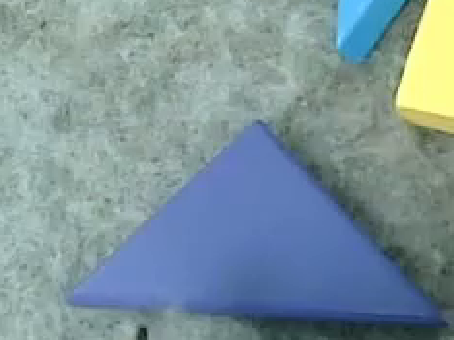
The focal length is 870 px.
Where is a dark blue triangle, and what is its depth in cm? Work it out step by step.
Location: (251, 241)
Edges: (257, 316), (269, 128)
Size in the image = √((269 - 257)² + (316 - 128)²) = 188 px
True size ≈ 3.3 cm
Depth = focal length · true size / size in the image = 870 · 3.3 / 188 = 15.3 cm
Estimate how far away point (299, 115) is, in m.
0.164
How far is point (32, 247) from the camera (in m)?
0.174
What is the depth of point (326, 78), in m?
0.164
